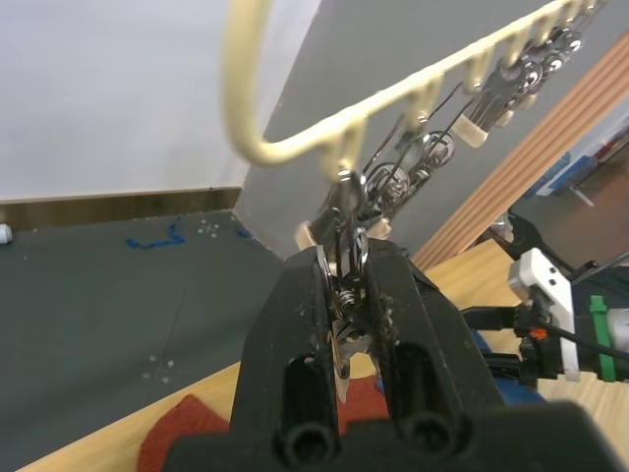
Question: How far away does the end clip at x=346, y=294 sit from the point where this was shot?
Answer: approximately 9cm

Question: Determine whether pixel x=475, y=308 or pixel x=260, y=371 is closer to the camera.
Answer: pixel x=260, y=371

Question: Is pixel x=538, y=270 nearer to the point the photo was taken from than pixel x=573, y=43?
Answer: no

